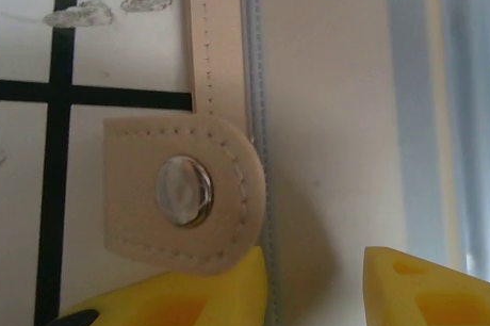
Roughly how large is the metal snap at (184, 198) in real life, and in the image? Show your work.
True span ≈ 1.0 cm
Endpoints: (184, 156), (184, 225)
Span in pixels = 225 − 156 = 69 px
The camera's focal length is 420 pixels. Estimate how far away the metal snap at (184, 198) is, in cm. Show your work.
Depth = focal length × true span ÷ span in pixels = 420 × 1.0 ÷ 69 = 6.1 cm
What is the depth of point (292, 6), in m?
0.101
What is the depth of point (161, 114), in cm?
8.9
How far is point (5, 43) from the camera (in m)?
0.076
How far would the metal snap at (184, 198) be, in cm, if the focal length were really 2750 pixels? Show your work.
Depth = focal length × true span ÷ span in pixels = 2750 × 1.0 ÷ 69 = 39.9 cm
